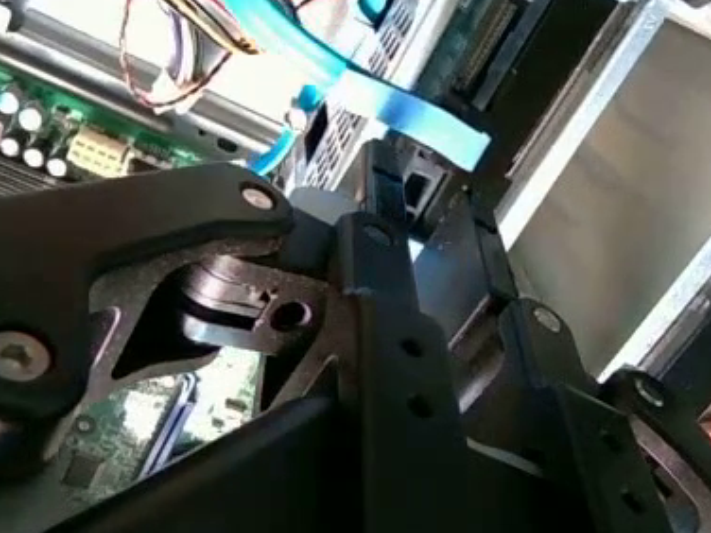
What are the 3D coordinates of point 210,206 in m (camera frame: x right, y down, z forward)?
(-0.020, -0.008, 0.104)

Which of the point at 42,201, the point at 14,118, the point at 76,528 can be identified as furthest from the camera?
the point at 14,118

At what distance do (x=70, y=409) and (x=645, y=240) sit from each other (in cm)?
19.9

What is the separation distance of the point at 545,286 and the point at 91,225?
21.1 cm

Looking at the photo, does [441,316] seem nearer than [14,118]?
Yes

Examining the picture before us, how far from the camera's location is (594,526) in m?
0.078

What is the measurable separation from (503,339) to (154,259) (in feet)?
0.185

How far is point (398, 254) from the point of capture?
117 mm

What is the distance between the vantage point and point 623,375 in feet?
0.403

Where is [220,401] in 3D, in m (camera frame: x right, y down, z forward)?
(-0.066, 0.067, 0.371)

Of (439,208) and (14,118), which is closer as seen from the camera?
(439,208)

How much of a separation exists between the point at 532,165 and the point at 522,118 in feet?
0.038

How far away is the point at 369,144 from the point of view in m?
0.155

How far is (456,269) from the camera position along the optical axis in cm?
14.1

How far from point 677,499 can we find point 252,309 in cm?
6.8

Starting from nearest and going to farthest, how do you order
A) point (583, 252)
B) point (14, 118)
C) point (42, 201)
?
point (42, 201) → point (583, 252) → point (14, 118)

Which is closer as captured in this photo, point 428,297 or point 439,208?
point 428,297

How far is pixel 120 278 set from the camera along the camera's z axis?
0.287 feet

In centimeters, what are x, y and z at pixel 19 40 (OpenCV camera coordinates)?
(-13.0, -8.8, 29.2)

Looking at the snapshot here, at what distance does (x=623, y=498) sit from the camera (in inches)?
3.38

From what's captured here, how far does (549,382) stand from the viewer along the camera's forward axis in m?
0.107

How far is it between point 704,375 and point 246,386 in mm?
237

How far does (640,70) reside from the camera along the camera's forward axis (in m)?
0.263
